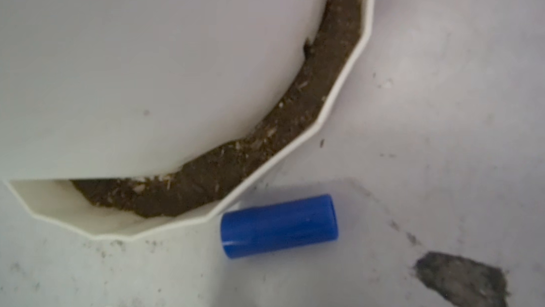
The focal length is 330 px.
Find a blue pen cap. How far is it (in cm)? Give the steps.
Position in the image: (278, 226)
Endpoints: (220, 237), (336, 216)
Apparent span = √((336 − 220)² + (237 − 216)²) = 118 px
Physical span ≈ 3.5 cm
Distance from the camera = focal length × physical span ÷ apparent span = 330 × 3.5 ÷ 118 = 9.8 cm
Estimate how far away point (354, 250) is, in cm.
10.2
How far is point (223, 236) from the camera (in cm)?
10.2
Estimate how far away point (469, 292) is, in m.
0.093
